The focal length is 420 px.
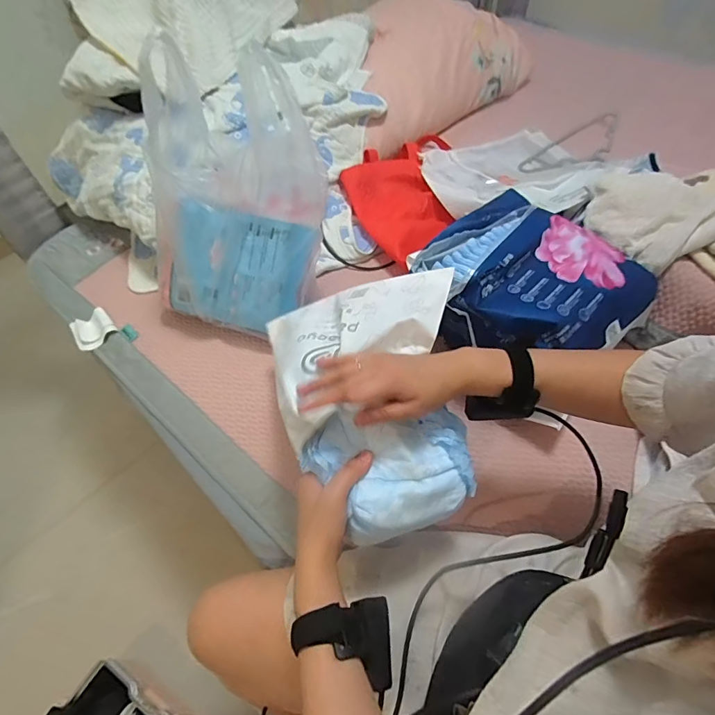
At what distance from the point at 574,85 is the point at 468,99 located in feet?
0.989

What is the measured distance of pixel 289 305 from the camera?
0.674 m

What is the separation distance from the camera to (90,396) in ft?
4.303

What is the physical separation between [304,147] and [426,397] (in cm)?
40.5

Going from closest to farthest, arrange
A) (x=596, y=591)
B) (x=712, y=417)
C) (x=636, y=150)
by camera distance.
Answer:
(x=596, y=591) < (x=712, y=417) < (x=636, y=150)

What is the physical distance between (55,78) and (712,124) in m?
1.354

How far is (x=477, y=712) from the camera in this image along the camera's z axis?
0.288 metres

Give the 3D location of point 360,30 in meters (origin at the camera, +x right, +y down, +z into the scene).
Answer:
(0.006, -0.665, 0.850)

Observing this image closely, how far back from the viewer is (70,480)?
1217mm

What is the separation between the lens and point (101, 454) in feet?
4.200

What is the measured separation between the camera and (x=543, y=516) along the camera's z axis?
1.782 ft

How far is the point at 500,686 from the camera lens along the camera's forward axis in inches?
11.33

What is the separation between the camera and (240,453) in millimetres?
600

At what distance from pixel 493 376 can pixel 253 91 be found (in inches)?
18.26

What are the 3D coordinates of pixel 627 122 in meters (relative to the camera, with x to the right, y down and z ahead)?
(0.599, -0.522, 0.930)

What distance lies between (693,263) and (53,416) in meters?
1.566

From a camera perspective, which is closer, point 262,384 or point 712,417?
point 712,417

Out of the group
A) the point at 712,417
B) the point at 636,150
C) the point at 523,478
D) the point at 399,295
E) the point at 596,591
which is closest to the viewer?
the point at 596,591

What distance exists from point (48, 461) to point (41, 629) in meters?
0.487

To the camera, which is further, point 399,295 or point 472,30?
point 472,30

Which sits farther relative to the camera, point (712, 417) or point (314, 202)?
point (314, 202)

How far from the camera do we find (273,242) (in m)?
0.637

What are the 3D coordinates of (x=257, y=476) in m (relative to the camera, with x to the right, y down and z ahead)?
(-0.139, 0.164, 0.579)
